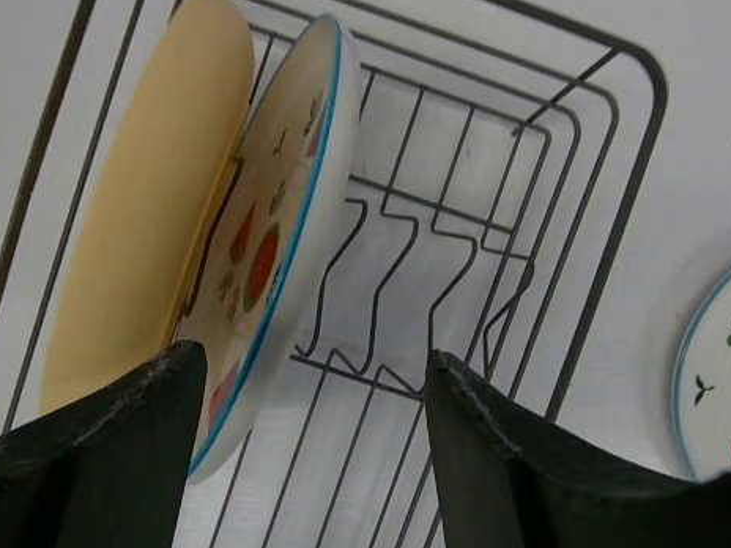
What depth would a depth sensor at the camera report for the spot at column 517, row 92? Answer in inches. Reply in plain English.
Close to 14.6 in.
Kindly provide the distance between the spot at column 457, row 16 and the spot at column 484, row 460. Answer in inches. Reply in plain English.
Roughly 13.3 in.
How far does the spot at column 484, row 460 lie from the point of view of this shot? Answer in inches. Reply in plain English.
Depth: 3.5 in.
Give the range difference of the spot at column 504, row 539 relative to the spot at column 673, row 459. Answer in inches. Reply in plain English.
Depth difference is -12.2 in.
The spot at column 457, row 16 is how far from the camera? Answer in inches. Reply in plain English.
Approximately 14.7 in.
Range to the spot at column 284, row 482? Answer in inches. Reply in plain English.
That's 14.8 in.
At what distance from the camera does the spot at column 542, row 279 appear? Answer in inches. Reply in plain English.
The camera is 15.0 in from the spot at column 542, row 279.
